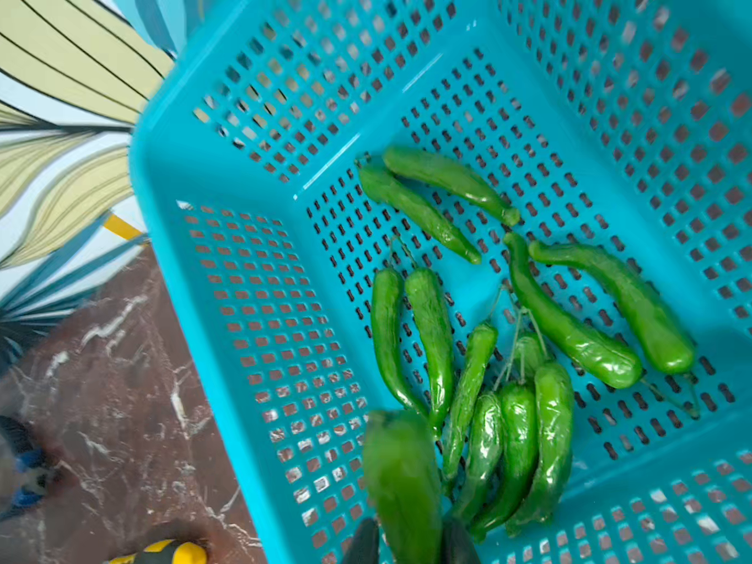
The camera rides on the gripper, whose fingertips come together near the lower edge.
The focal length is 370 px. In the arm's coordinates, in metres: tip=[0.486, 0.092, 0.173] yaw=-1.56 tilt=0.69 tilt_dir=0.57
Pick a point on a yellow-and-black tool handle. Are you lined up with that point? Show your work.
Yellow-and-black tool handle: pixel (168, 563)
Where the gripper would land if lowered vertically: (496, 447)
Gap right in the image ≈ -0.283 m
Gap up in the image ≈ -0.118 m
Image right, in the arm's axes = (cos(yaw), sin(yaw)) = (cos(-1.56), sin(-1.56)) = (0.011, -1.000)
Image up, in the arm's axes = (-sin(yaw), cos(yaw)) = (1.000, 0.011)
Move = gap right × image right + gap up × image up = -0.283 × (0.011, -1.000) + (-0.118) × (1.000, 0.011) = (-0.121, 0.282) m
Goal = tip + move = (0.486, 0.092) + (-0.121, 0.282) = (0.365, 0.374) m
Distance to move = √((-0.121)² + 0.282²) = 0.307 m
Lined up (within 0.02 m)? 0.307 ≥ 0.02, so no
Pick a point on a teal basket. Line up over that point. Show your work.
Teal basket: pixel (690, 134)
Where the gripper would land if lowered vertically: (496, 447)
Gap right in the image ≈ 0.086 m
Gap up in the image ≈ 0.128 m
Image right, in the arm's axes = (cos(yaw), sin(yaw)) = (cos(-1.56), sin(-1.56)) = (0.011, -1.000)
Image up, in the arm's axes = (-sin(yaw), cos(yaw)) = (1.000, 0.011)
Move = gap right × image right + gap up × image up = 0.086 × (0.011, -1.000) + 0.128 × (1.000, 0.011) = (0.129, -0.085) m
Goal = tip + move = (0.486, 0.092) + (0.129, -0.085) = (0.615, 0.007) m
Distance to move = √(0.129² + (-0.085)²) = 0.154 m
Lined up to begin with (within 0.02 m)? 0.154 ≥ 0.02, so no
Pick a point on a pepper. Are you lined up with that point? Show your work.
Pepper: pixel (599, 352)
Where the gripper would land if lowered vertically: (496, 447)
Gap right in the image ≈ 0.053 m
Gap up in the image ≈ 0.048 m
Image right, in the arm's axes = (cos(yaw), sin(yaw)) = (cos(-1.56), sin(-1.56)) = (0.011, -1.000)
Image up, in the arm's axes = (-sin(yaw), cos(yaw)) = (1.000, 0.011)
Move = gap right × image right + gap up × image up = 0.053 × (0.011, -1.000) + 0.048 × (1.000, 0.011) = (0.049, -0.052) m
Goal = tip + move = (0.486, 0.092) + (0.049, -0.052) = (0.535, 0.040) m
Distance to move = √(0.049² + (-0.052)²) = 0.071 m
Lined up (within 0.02 m)? 0.071 ≥ 0.02, so no
